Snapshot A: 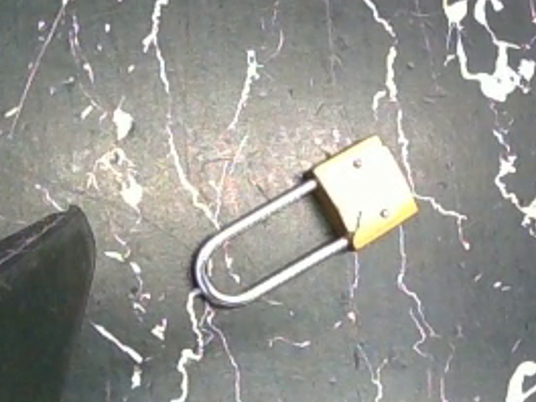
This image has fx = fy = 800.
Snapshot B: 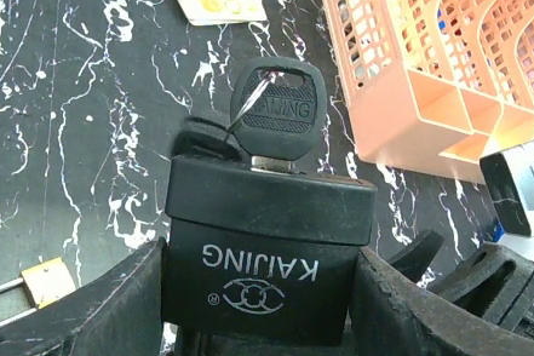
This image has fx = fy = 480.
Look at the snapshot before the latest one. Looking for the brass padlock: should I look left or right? Right.
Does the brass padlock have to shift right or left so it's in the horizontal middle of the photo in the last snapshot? Right.
